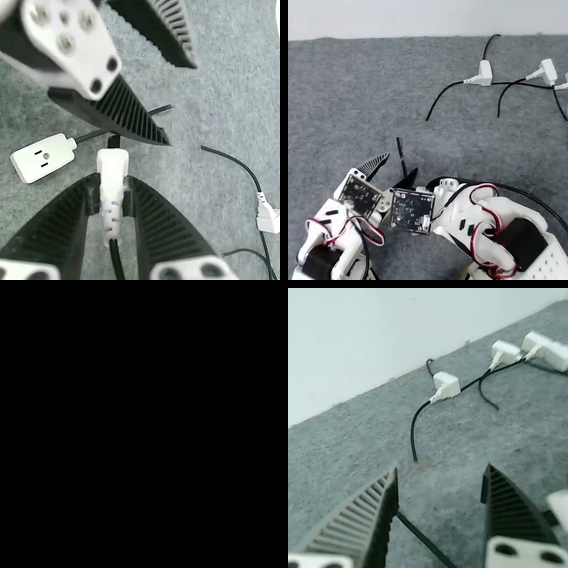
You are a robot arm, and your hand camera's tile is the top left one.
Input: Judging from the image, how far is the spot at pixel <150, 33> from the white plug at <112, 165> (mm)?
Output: 72
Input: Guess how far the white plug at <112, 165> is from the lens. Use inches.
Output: 5.2
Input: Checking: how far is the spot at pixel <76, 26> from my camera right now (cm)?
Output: 8.2
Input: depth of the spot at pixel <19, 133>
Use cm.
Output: 23.7
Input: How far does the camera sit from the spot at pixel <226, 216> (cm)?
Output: 35.9
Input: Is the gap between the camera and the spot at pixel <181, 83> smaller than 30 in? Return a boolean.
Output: True
